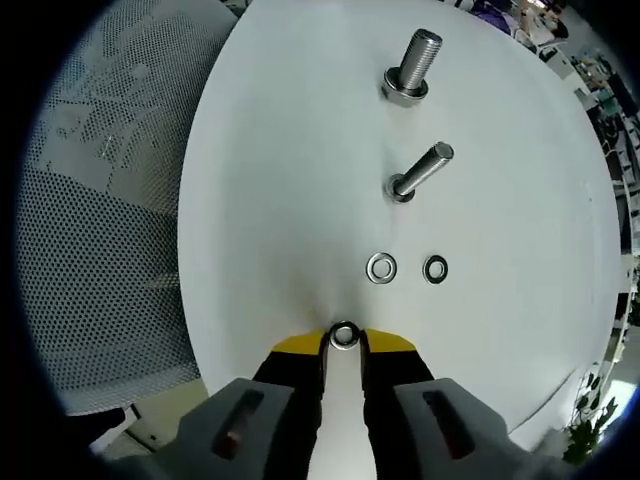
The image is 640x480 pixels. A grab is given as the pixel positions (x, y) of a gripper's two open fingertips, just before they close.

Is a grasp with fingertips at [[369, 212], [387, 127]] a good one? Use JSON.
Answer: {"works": false, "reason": "slips"}

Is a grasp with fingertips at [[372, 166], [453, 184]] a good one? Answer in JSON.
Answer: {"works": true}

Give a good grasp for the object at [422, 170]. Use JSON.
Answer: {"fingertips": [[391, 133], [439, 221]]}

